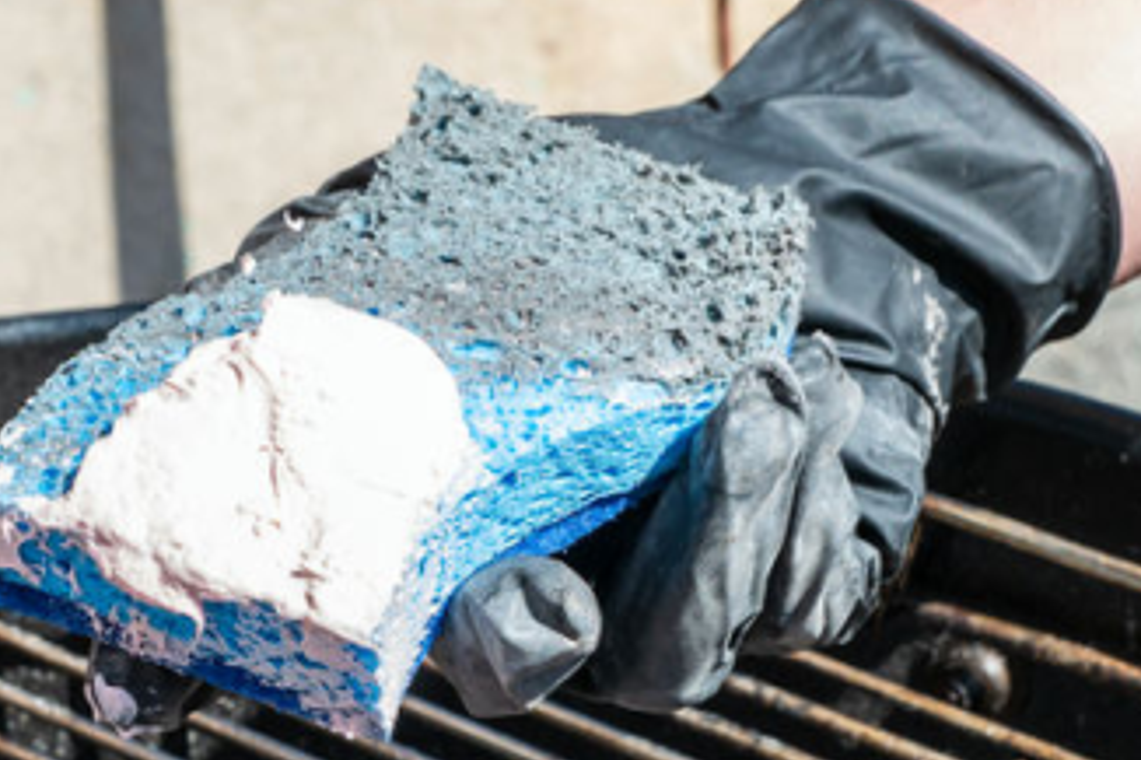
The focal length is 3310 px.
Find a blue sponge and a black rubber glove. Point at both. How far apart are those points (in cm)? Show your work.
Blue sponge: at (523, 344), depth ≈ 65.1 cm
Black rubber glove: at (855, 387), depth ≈ 67.2 cm
Offset across the image ≈ 6.9 cm
Depth offset = 67.2 - 65.1 = 2.1 cm
Distance = √(offset across the image² + depth offset²) = √(6.9² + 2.1²) = 7.2 cm
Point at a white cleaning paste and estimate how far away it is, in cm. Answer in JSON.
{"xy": [278, 471], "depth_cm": 62.9}
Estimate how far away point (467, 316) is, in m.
0.656
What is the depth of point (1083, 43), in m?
0.720
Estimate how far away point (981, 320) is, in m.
0.714
